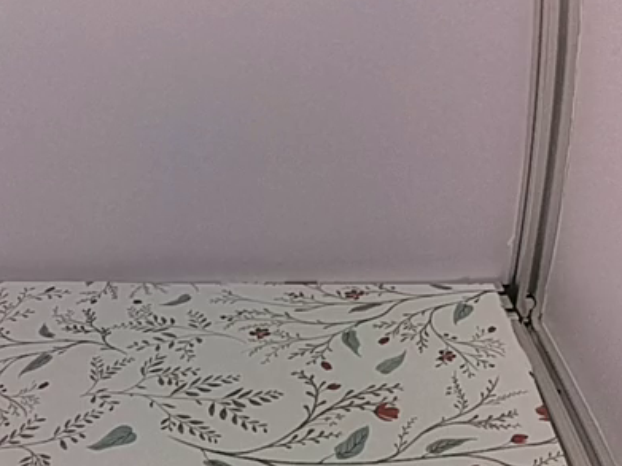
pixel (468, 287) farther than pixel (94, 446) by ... 16 centimetres.
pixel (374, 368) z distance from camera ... 37 centimetres.
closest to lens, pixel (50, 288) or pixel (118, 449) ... Pixel (118, 449).
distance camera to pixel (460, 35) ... 42 centimetres.
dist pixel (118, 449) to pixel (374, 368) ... 18 centimetres.
